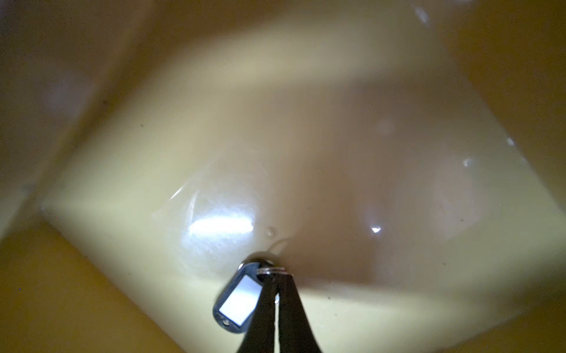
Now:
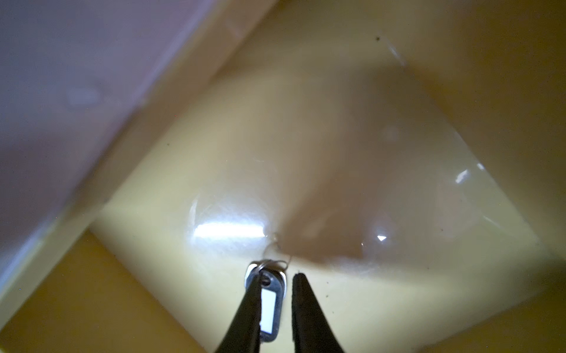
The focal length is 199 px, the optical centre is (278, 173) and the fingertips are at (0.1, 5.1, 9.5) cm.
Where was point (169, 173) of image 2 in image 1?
[145, 160]
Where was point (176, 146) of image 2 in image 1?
[152, 128]
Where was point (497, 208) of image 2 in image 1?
[518, 195]
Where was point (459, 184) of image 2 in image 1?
[467, 169]
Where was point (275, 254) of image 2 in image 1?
[269, 250]
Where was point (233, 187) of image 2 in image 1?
[220, 175]
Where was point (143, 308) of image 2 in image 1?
[120, 316]
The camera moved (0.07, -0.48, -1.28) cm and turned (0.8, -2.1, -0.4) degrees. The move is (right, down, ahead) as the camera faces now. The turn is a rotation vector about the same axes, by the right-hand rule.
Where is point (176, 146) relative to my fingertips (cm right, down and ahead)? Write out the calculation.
Match in image 1: (152, 128)
Lens distortion: small
Without the rotation = (152, 128) rotated by (-0.8, 2.1, 0.4) degrees = (163, 131)
Shift in y = 131 - 146 = -15 px
Pixels from centre = 131 - 173 = -42 px
Depth = (focal length * move down - pixels from centre * move ahead) / shift = (199 * (-0.48) - (-42) * (-1.28)) / (-15) = (-95.52 - 53.76) / (-15) = -149.28 / (-15) = 10.0 cm
Right of the camera = (x - centre x) * depth / focal length = (176 - 278) * 10.0 / 199 = -5.1 cm
Down from the camera = (y - centre y) * depth / focal length = (146 - 173) * 10.0 / 199 = -1.4 cm
From the fingertips = (right, down, depth) - fingertips = (-5.1, -1.4, 10.0) - (0.1, 5.1, 9.5) = (-5.2, -6.5, 0.5) cm
Would the fingertips close on that exact spot? no
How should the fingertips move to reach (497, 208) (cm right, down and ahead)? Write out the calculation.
Match in image 1: (518, 195)
Lens distortion: small
Without the rotation = (518, 195) rotated by (-0.8, 2.1, 0.4) degrees = (537, 201)
Shift in x = 537 - 497 = 40 px
Pixels from centre = 537 - 278 = 259 px
Depth = (focal length * move right - pixels from centre * move ahead) / shift = (199 * 0.07 - 259 * (-1.28)) / 40 = (13.93 - (-331.52)) / 40 = 345.45 / 40 = 8.6 cm
Right of the camera = (x - centre x) * depth / focal length = (497 - 278) * 8.6 / 199 = 9.5 cm
Down from the camera = (y - centre y) * depth / focal length = (208 - 173) * 8.6 / 199 = 1.5 cm
From the fingertips = (right, down, depth) - fingertips = (9.5, 1.5, 8.6) - (0.1, 5.1, 9.5) = (9.4, -3.6, -0.9) cm
Would the fingertips close on that exact spot? no
